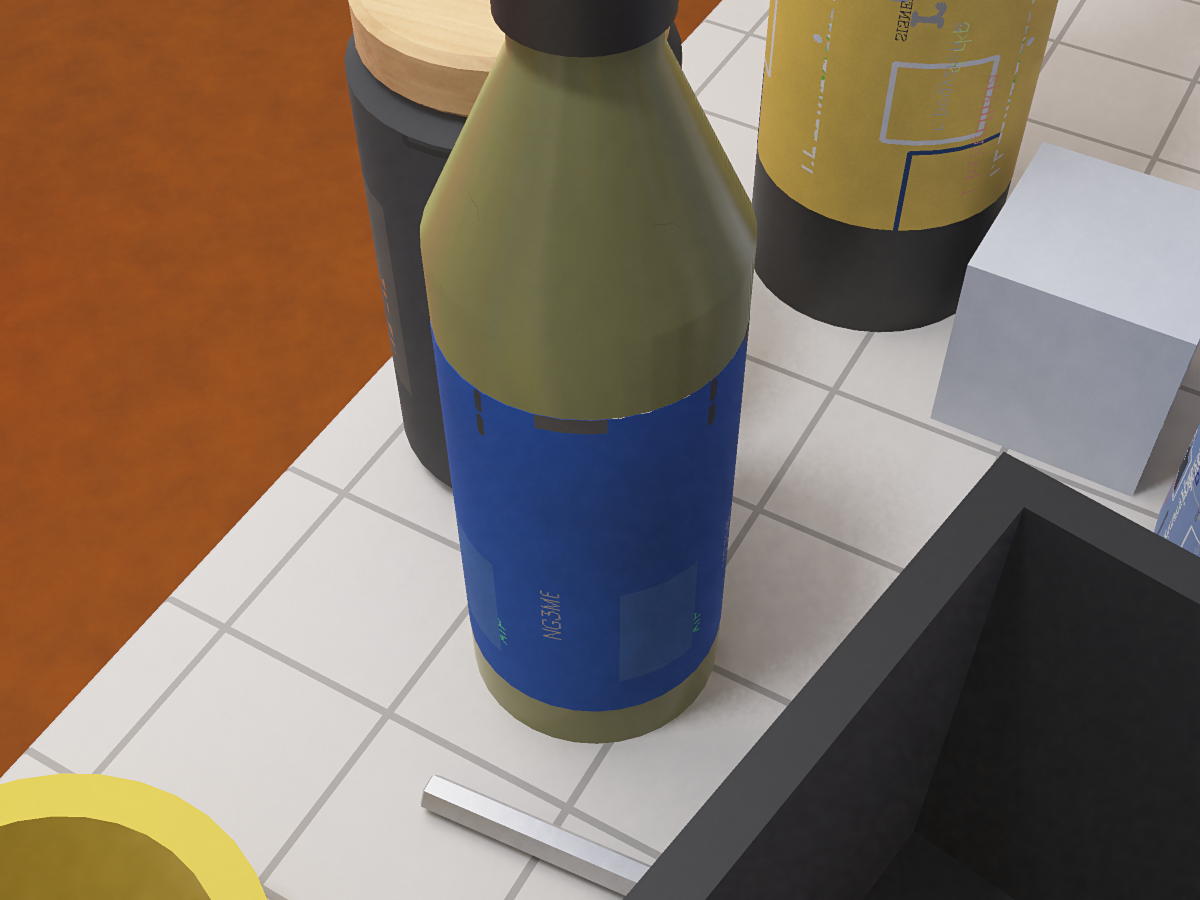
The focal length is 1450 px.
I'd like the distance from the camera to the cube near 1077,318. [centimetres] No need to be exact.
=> 36
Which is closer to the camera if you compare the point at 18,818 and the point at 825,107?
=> point at 18,818
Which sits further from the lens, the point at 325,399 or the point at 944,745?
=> point at 325,399
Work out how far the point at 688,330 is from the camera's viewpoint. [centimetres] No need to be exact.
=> 25
